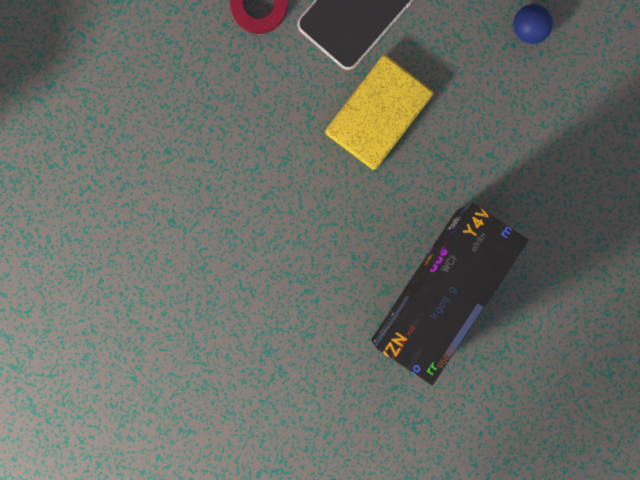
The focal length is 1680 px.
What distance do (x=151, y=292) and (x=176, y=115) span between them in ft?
0.596

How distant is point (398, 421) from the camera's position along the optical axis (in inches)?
66.87

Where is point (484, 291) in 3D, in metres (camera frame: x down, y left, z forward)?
(0.046, -0.148, 1.512)

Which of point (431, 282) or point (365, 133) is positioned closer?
point (431, 282)

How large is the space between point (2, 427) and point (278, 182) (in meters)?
0.374

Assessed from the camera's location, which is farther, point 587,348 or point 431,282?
point 587,348

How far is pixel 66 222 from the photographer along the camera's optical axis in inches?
66.98

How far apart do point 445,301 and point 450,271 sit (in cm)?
2.7

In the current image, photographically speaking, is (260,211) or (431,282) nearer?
(431,282)

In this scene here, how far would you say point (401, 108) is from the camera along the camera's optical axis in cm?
167.6

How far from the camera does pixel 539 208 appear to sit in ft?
5.582

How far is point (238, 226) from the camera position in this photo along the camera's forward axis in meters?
1.701

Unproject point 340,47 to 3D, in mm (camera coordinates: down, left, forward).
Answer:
(-195, -21, 1696)

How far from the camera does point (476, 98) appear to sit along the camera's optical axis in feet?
5.588

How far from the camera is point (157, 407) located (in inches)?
66.87

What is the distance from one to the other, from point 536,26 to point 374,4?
165 millimetres

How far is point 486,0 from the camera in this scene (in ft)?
5.593
